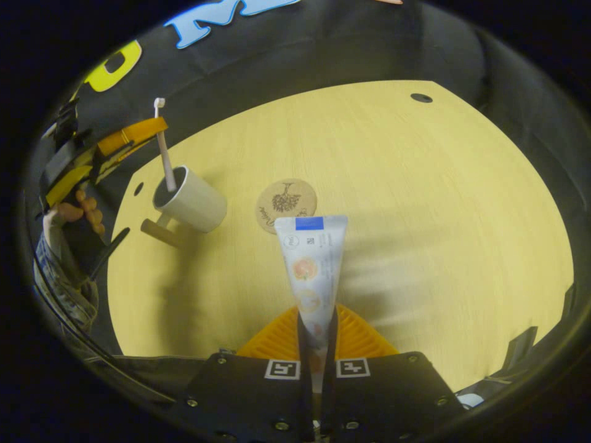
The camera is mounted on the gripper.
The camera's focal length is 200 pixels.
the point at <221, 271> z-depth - 23.6 cm
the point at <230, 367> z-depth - 5.9 cm
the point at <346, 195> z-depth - 24.3 cm
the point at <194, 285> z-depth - 23.8 cm
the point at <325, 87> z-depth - 47.3 cm
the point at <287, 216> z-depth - 24.4 cm
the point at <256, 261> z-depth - 23.0 cm
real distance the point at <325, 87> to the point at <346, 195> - 47.6 cm
